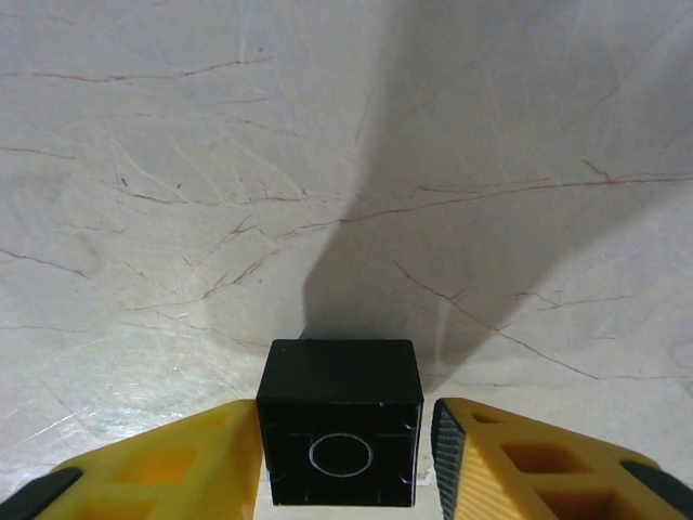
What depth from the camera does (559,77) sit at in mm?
76

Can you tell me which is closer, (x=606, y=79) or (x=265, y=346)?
(x=606, y=79)

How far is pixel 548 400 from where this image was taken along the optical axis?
0.109 metres

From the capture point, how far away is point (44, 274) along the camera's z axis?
9.7 centimetres

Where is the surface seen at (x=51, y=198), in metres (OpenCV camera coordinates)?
(-0.061, -0.013, 0.089)

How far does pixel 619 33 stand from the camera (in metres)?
0.073

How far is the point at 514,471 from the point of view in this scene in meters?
0.061

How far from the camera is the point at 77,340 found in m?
0.105

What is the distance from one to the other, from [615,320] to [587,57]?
0.058 metres

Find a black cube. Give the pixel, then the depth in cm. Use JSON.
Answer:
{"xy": [340, 432], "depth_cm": 8.2}

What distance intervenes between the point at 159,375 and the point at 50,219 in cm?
4.5

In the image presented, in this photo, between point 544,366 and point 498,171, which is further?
point 544,366

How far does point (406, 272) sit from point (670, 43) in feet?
0.204

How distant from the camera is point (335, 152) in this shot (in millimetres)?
83

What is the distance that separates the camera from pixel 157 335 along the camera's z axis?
0.339 ft

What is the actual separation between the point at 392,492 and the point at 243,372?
4.5 cm

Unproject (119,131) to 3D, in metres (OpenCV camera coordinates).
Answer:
(-0.043, -0.025, 0.082)
